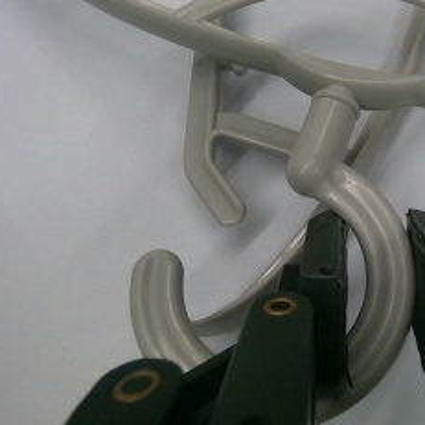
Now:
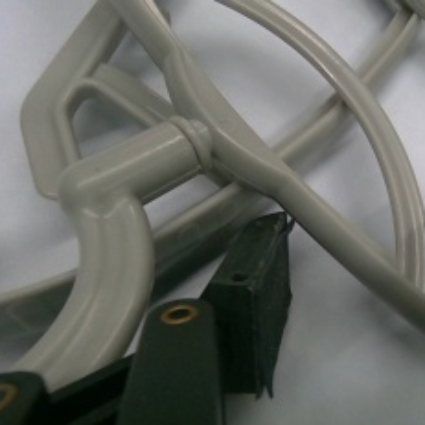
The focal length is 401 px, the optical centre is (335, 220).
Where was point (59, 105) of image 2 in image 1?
[206, 157]
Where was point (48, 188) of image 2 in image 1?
[223, 217]
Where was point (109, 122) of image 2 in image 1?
[235, 153]
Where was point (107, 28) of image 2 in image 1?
[210, 84]
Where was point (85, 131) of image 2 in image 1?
[222, 166]
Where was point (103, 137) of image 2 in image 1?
[235, 165]
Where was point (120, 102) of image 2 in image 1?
[241, 138]
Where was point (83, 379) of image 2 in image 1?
on the gripper
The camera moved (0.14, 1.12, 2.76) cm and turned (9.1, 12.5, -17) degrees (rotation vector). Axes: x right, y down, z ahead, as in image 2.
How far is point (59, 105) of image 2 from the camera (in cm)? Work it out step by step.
Same point in image 1: (206, 157)
Lens distortion: small
Without the rotation = (206, 157) rotated by (-9.1, -12.5, 17) degrees = (123, 167)
Disparity in x = 123 - 59 = 64 px
Pixels from centre = 123 - 335 = -212 px
Depth = (focal length · move right - pixels from centre · move ahead) / disparity = (401 · 0.14 - (-212) · 2.76) / 64 = (56.14 - (-585.12)) / 64 = 641.26 / 64 = 10.0 cm
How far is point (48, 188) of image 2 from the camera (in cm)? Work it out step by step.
Same point in image 1: (223, 217)
Lens distortion: small
Without the rotation = (223, 217) rotated by (-9.1, -12.5, 17) degrees = (118, 233)
Disparity in x = 118 - 48 = 70 px
Pixels from centre = 118 - 335 = -217 px
Depth = (focal length · move right - pixels from centre · move ahead) / disparity = (401 · 0.14 - (-217) · 2.76) / 70 = (56.14 - (-598.92)) / 70 = 655.06 / 70 = 9.4 cm
